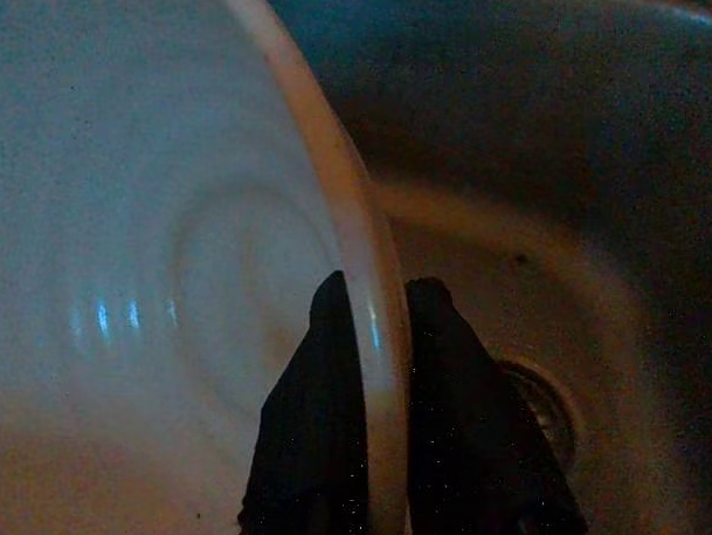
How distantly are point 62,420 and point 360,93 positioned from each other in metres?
0.244

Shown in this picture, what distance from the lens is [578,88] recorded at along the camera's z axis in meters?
0.266

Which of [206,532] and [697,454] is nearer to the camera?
[206,532]

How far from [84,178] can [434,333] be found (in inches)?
4.68

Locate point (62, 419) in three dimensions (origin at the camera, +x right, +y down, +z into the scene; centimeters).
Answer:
(-9.8, 5.0, 15.2)

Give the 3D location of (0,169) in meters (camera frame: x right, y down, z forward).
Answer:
(-0.106, -0.029, 0.136)

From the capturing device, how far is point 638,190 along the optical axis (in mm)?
280

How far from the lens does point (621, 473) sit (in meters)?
0.268

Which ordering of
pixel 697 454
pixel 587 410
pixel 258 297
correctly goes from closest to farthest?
1. pixel 258 297
2. pixel 697 454
3. pixel 587 410

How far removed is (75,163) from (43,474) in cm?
10.0

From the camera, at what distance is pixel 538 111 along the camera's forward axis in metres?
0.283

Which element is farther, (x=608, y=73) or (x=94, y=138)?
(x=608, y=73)

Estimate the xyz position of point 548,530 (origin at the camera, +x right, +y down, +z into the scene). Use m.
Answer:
(0.023, 0.031, 0.055)

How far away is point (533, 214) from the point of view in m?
0.333

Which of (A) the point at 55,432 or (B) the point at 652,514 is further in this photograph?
(B) the point at 652,514

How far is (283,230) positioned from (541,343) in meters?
0.250

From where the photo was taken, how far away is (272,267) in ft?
0.398

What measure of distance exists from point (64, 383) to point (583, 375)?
0.286m

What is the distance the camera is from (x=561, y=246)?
1.086ft

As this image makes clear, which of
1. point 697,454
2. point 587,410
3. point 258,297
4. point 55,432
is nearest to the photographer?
point 258,297

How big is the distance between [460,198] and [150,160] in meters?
0.256

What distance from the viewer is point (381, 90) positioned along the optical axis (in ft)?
0.978

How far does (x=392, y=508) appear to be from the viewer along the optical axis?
0.199 ft
